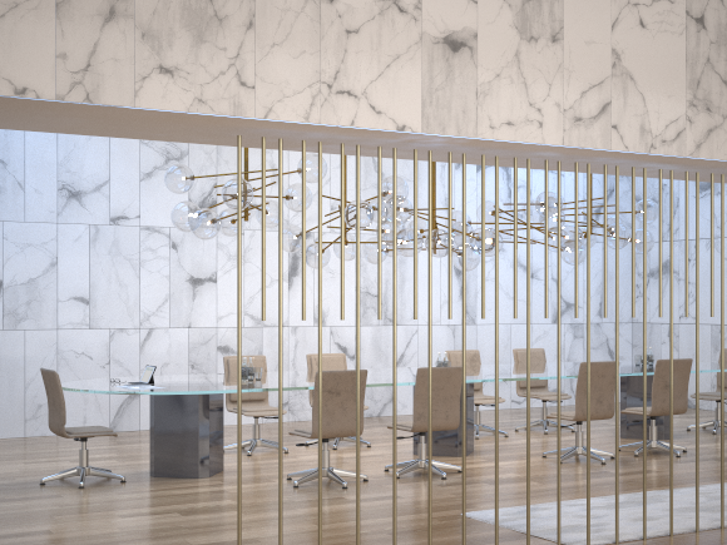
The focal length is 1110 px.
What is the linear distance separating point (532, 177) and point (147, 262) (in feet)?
19.9

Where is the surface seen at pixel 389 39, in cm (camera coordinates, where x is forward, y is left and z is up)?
(606, -14, 126)

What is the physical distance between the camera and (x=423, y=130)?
6157 millimetres

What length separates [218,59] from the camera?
18.3 ft

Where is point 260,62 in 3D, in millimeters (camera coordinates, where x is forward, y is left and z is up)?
(5686, 525, 1069)

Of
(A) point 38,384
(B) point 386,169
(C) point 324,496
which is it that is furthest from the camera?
(B) point 386,169

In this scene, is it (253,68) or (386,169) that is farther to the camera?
(386,169)

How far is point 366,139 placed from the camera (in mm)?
6404

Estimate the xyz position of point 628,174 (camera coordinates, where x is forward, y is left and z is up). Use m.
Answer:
(8.13, -1.94, 0.71)

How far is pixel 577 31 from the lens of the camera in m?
6.71

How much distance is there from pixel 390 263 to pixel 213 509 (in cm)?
739

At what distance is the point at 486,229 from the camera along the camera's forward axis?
11212 mm

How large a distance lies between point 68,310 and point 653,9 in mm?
8380

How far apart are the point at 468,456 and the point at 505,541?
4.03m

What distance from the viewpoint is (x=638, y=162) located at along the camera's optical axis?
24.3 ft

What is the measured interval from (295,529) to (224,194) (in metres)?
3.35

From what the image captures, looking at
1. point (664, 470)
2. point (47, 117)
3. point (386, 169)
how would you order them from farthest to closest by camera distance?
point (386, 169) > point (664, 470) > point (47, 117)

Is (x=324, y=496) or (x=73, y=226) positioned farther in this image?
(x=73, y=226)

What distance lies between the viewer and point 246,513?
8216 millimetres

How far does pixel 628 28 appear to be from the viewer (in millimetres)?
6915

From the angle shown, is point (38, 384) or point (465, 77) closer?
point (465, 77)

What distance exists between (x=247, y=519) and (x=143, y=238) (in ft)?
20.8

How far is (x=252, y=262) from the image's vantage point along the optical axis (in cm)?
1433
